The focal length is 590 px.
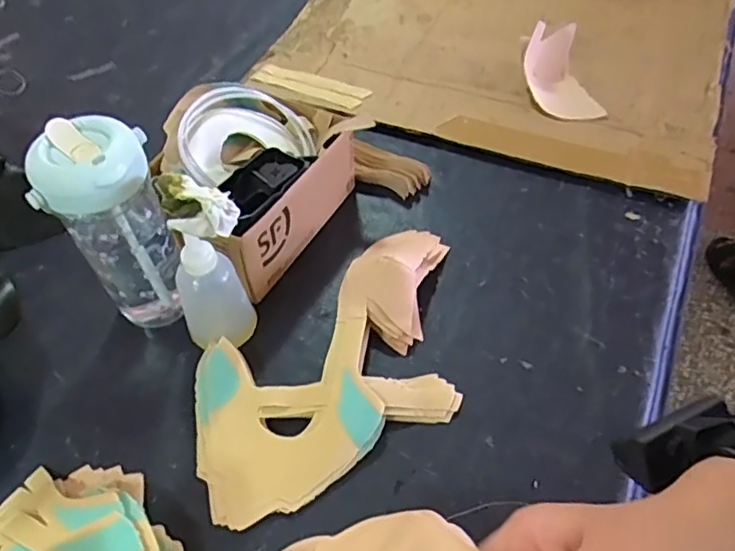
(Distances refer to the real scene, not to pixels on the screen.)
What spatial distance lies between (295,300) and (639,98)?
52.2cm

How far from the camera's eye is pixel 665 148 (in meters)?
0.72

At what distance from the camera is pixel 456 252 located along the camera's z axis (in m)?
0.66

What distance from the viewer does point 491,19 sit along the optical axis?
92.2cm

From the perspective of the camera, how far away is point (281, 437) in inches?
20.63

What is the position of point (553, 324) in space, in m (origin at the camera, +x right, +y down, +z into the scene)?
(0.189, 0.050, 0.598)

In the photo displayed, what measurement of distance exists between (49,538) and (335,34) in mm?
765

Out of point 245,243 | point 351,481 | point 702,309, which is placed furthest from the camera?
point 702,309

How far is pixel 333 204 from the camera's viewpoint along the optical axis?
2.257ft

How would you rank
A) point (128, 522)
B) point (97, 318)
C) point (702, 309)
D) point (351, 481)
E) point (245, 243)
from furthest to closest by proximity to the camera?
point (702, 309), point (97, 318), point (245, 243), point (351, 481), point (128, 522)

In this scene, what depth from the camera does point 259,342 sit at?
598mm

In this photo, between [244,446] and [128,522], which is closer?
[128,522]

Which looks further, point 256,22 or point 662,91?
point 256,22

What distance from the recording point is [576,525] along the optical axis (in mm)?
266

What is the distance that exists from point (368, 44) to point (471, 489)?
66.2 cm

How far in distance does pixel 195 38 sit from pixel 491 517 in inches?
32.31

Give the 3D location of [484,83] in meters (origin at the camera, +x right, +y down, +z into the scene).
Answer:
(0.163, -0.267, 0.819)

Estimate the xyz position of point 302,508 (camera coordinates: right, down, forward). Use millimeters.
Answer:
(-54, 195, 493)

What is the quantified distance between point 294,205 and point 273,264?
0.07 meters

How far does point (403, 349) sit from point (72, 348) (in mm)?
336

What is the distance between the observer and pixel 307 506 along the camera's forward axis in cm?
49.5

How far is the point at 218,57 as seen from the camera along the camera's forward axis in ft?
2.96

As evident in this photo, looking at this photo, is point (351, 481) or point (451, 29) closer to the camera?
point (351, 481)
